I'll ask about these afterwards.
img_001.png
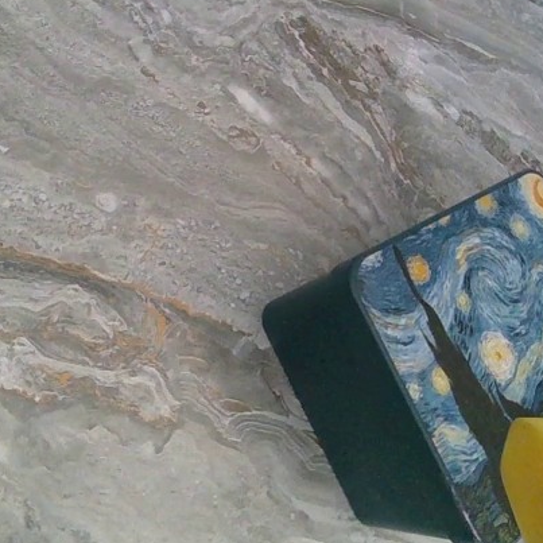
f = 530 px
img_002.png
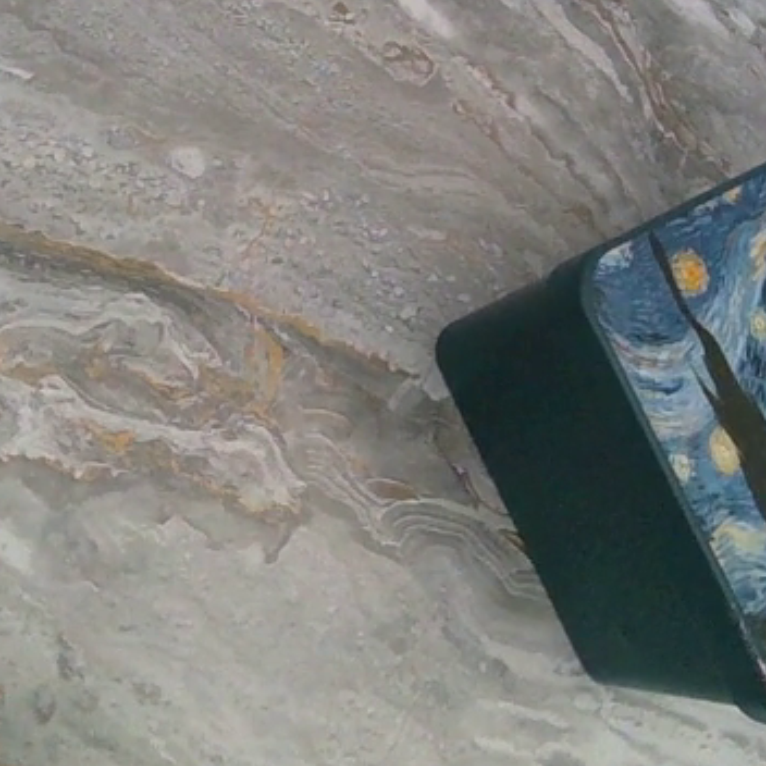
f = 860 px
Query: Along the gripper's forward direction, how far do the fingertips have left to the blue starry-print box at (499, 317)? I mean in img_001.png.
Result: 0.139 meters
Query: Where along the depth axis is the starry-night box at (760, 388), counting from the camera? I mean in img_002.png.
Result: 0.229 meters
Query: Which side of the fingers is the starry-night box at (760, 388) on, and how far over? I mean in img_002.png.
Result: 0.100 meters to the right
